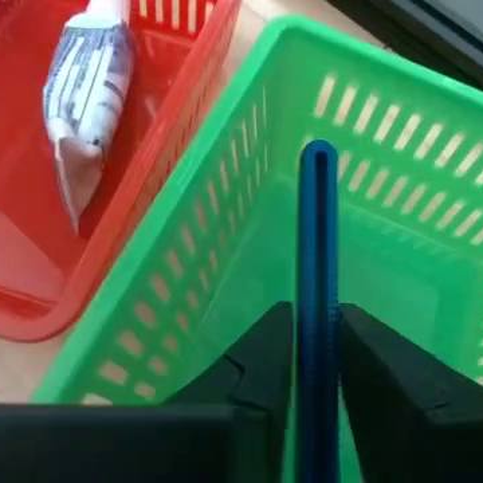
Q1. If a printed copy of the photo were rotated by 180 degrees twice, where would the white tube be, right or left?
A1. Left

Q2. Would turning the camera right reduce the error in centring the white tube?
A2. No

